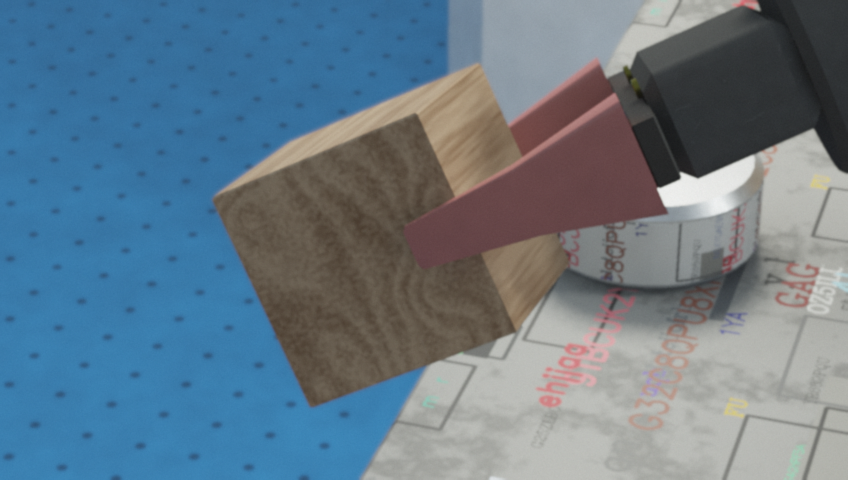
Measured in 3D, the distance from the spot at pixel (654, 83) to the cube at (357, 247) is 0.3 ft.
Measured from the camera, the closer of the cube at (357, 247) and the spot at pixel (408, 386) is the cube at (357, 247).
Judging by eye, the spot at pixel (343, 404) is 7.8 ft from the camera.
The spot at pixel (148, 346) sits 8.2 ft from the camera.
Comparing the spot at pixel (598, 14) with the spot at pixel (218, 59), the nearer to the camera is the spot at pixel (598, 14).
Of the spot at pixel (654, 83) and the spot at pixel (643, 232), the one with the larger depth is the spot at pixel (643, 232).
